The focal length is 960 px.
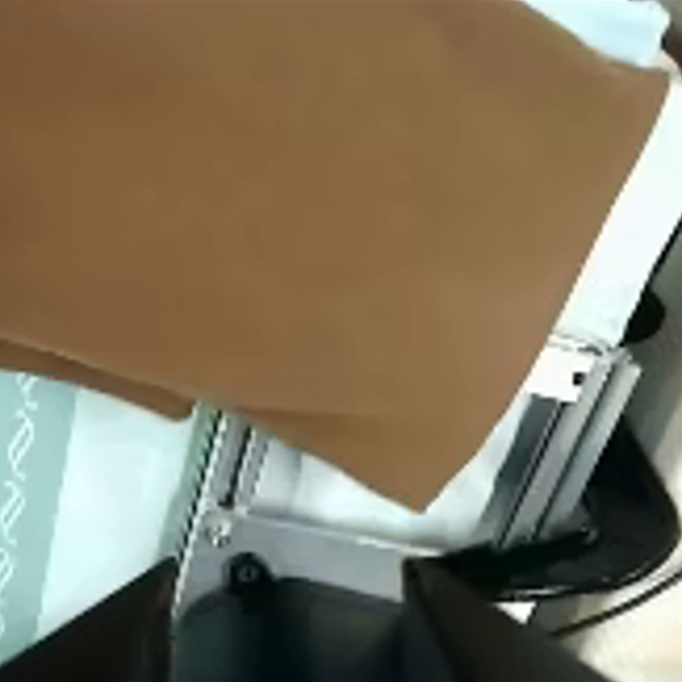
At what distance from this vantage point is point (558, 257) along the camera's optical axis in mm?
398

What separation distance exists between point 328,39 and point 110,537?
24.3 centimetres

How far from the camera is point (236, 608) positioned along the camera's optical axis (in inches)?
17.81

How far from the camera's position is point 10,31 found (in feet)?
1.107

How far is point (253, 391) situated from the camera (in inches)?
15.73

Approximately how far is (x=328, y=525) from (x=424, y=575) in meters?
0.273

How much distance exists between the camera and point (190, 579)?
0.455m

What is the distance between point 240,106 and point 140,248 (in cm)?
6.6

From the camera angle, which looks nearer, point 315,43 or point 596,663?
point 315,43

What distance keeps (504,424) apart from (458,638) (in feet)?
0.966

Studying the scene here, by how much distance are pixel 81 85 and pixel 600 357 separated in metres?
0.245

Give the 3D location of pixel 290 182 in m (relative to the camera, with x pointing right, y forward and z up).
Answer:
(-0.019, 0.368, 0.060)

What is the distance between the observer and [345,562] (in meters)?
0.461

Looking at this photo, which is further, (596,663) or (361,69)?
(596,663)

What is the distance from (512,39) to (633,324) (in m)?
0.144

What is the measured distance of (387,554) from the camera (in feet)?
1.515

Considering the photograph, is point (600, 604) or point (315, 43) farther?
point (600, 604)

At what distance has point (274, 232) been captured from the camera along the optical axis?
1.230 feet

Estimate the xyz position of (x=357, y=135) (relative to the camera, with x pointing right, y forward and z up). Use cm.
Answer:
(0.6, 36.6, 7.7)

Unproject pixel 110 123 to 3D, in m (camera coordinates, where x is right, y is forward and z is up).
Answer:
(-0.084, 0.350, 0.079)

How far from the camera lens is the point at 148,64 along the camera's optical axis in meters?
0.345
